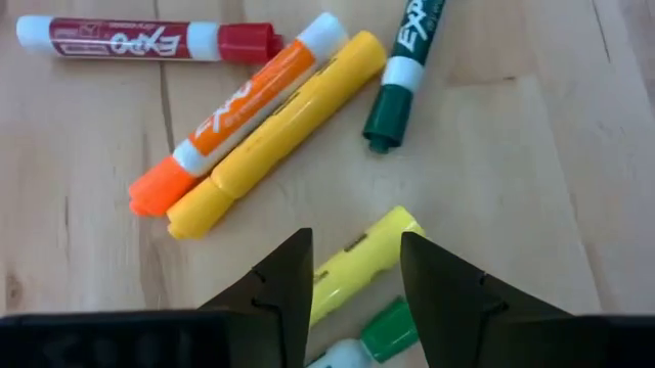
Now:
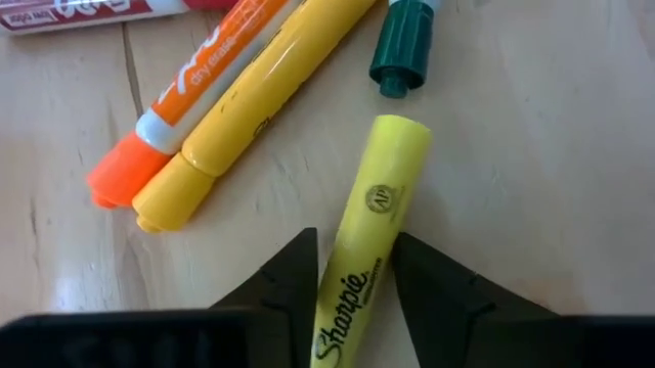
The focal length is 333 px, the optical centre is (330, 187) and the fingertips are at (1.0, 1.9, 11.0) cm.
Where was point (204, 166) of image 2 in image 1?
[227, 190]
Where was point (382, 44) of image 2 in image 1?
[373, 115]
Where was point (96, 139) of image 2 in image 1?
[130, 155]
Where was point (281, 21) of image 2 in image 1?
[299, 85]
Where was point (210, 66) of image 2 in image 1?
[240, 113]
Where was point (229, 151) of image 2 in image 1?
[249, 181]
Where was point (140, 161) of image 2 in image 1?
[175, 180]
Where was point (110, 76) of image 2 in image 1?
[145, 103]
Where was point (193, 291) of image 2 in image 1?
[206, 290]
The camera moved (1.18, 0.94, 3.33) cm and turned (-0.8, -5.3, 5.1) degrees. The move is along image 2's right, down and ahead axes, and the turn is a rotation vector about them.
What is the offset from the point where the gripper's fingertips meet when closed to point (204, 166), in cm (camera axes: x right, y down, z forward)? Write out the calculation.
In image 1: (227, 190)
Lens distortion: small
With the camera's turn undone = (227, 190) rotated by (0.8, 5.3, -5.1) degrees = (260, 193)
Shift in x = 260 - 204 = 56 px
Pixels from centre = 260 - 330 = -70 px
Depth = (focal length * move right - pixels from centre * move ahead) / shift = (333 * 1.18 - (-70) * 3.33) / 56 = (392.94 - (-233.1)) / 56 = 626.04 / 56 = 11.2 cm
Right of the camera = (x - centre x) * depth / focal length = (204 - 330) * 11.2 / 333 = -4.2 cm
Down from the camera = (y - centre y) * depth / focal length = (166 - 187) * 11.2 / 333 = -0.7 cm
Offset = (right, down, depth) - fingertips = (-4.2, -0.7, 11.2) - (1.0, 1.9, 11.0) = (-5.2, -2.6, 0.2) cm
Between the fingers? no
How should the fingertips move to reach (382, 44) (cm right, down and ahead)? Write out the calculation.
In image 1: (373, 115)
Lens distortion: small
With the camera's turn undone = (373, 115) rotated by (0.8, 5.3, -5.1) degrees = (398, 104)
Shift in y = 104 - 44 = 60 px
Pixels from centre = 104 - 187 = -83 px
Depth = (focal length * move down - pixels from centre * move ahead) / shift = (333 * 0.94 - (-83) * 3.33) / 60 = (313.02 - (-276.39)) / 60 = 589.41 / 60 = 9.8 cm
Right of the camera = (x - centre x) * depth / focal length = (382 - 330) * 9.8 / 333 = 1.5 cm
Down from the camera = (y - centre y) * depth / focal length = (44 - 187) * 9.8 / 333 = -4.2 cm
Offset = (right, down, depth) - fingertips = (1.5, -4.2, 9.8) - (1.0, 1.9, 11.0) = (0.5, -6.1, -1.2) cm
Between the fingers? no
